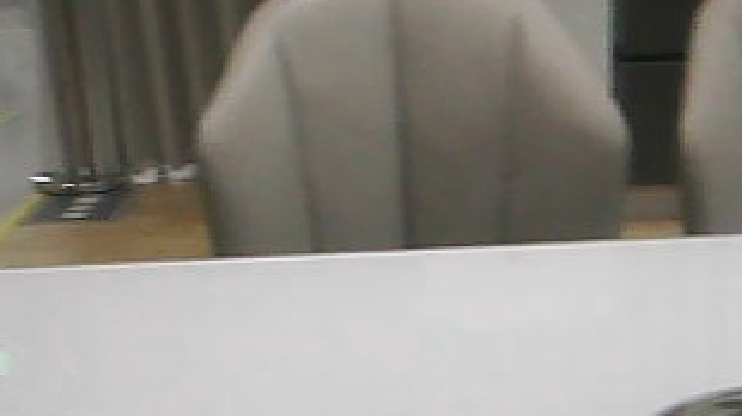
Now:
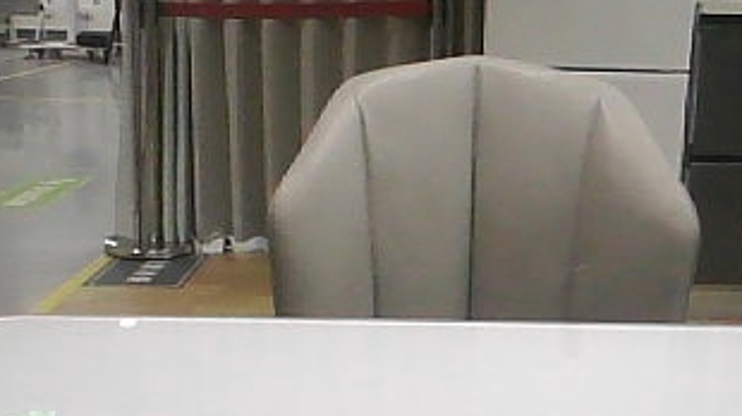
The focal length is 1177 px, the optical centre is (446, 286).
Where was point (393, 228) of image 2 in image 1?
[324, 156]
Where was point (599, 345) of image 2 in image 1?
[537, 267]
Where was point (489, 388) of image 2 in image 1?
[431, 320]
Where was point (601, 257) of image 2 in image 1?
[534, 171]
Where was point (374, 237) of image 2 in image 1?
[305, 167]
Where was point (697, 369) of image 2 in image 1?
[633, 285]
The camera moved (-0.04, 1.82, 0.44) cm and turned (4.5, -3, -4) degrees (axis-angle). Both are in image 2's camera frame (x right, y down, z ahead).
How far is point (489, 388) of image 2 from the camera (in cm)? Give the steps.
Same point in image 1: (431, 320)
Lens distortion: small
With the camera's turn undone = (431, 320) rotated by (-4.5, 3, 4) degrees = (487, 414)
Shift in y = 414 − 388 = 26 px
Pixels from centre = 414 − 286 = 128 px
Depth = (focal length × move down − pixels from centre × move ahead) / shift = (1177 × 1.82 − 128 × 0.44) / 26 = (2142.14 − 56.32) / 26 = 2085.82 / 26 = 80.2 cm
